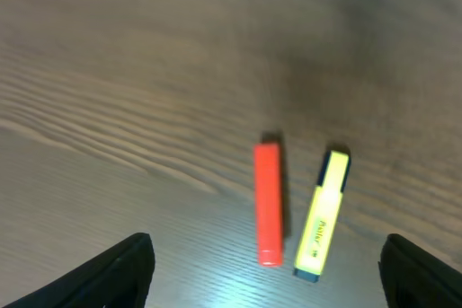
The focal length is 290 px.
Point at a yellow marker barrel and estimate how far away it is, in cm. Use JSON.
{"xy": [327, 198], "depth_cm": 25.9}
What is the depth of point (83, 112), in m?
0.309
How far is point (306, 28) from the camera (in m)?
0.294
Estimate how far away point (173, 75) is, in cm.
30.3
